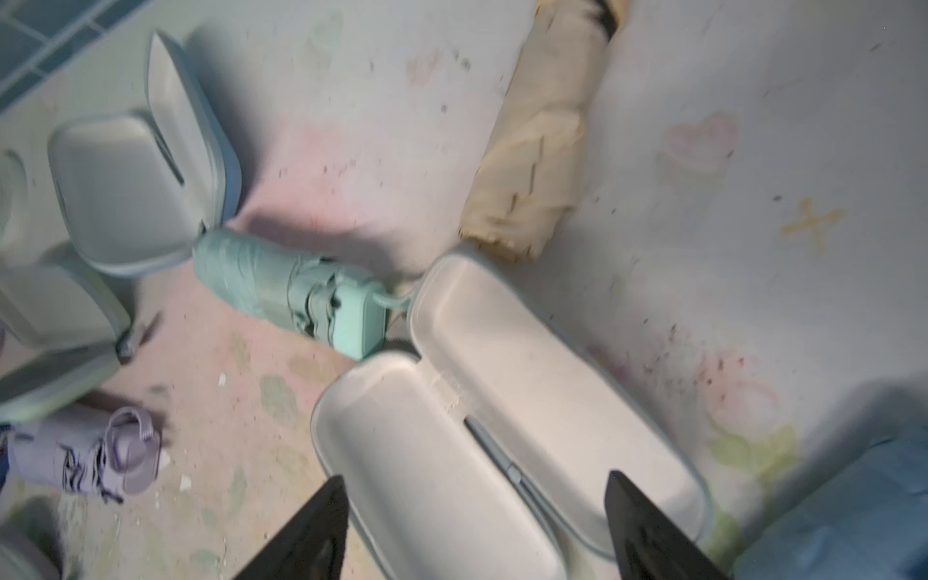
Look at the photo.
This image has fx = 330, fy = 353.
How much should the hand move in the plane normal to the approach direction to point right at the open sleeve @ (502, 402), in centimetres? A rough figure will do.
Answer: 2 cm to the right and 6 cm down
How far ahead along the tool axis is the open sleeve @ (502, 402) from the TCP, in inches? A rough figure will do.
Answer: about 4 in
